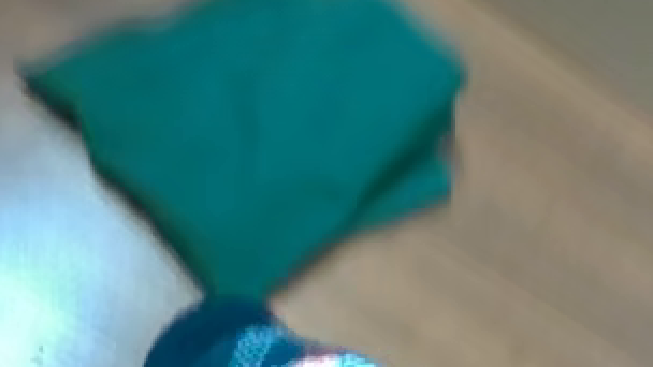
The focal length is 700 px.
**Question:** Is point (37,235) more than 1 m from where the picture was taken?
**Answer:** No.

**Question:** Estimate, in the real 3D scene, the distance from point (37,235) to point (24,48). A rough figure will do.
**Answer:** The straight-line distance between point (37,235) and point (24,48) is 0.15 m.

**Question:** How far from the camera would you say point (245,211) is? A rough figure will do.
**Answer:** The range from the camera to point (245,211) is 0.46 m.

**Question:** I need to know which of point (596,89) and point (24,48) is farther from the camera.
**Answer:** Looking at point (596,89) and point (24,48), the one further back is point (596,89).

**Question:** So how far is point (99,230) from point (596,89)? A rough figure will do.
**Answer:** The 3D distance between point (99,230) and point (596,89) comes to 0.47 m.

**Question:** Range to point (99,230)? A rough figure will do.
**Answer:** Point (99,230) sits 0.47 m from the camera.

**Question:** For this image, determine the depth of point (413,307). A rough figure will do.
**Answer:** Looking through the camera, point (413,307) is about 0.50 m away.

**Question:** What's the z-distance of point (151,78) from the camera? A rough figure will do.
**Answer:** Relative to the camera, point (151,78) sits at a depth of 0.49 m.

